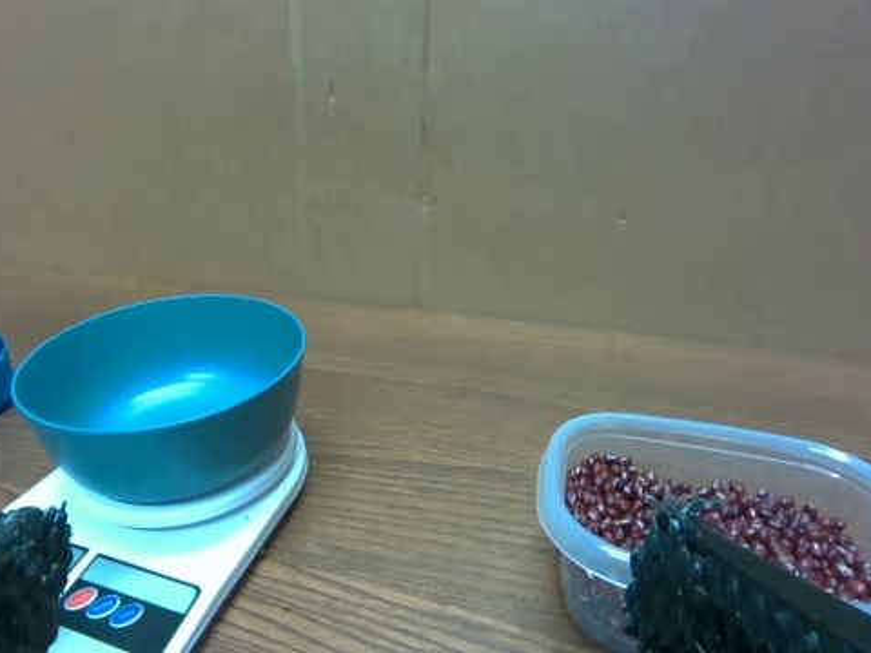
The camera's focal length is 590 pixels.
fingertips to the deep blue round bowl at (156, 390) under 20 centimeters?
no
fingertips to the white square scale at (160, 555) under 10 centimeters?
no
